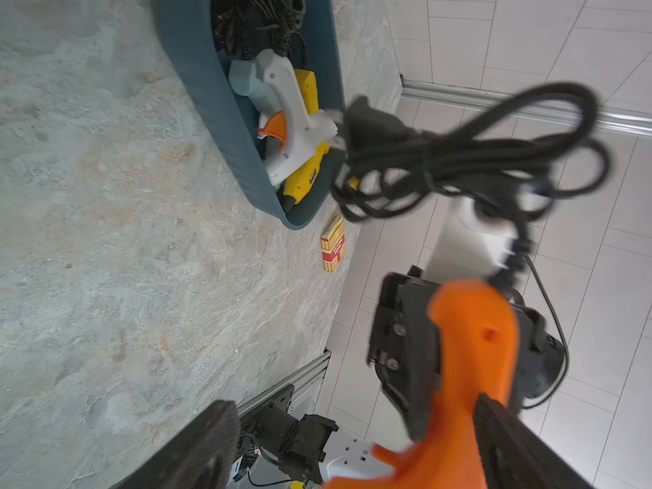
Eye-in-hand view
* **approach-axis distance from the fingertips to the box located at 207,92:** 18.3 centimetres
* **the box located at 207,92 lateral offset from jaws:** left: 11.4 centimetres
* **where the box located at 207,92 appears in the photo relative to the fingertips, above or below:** above
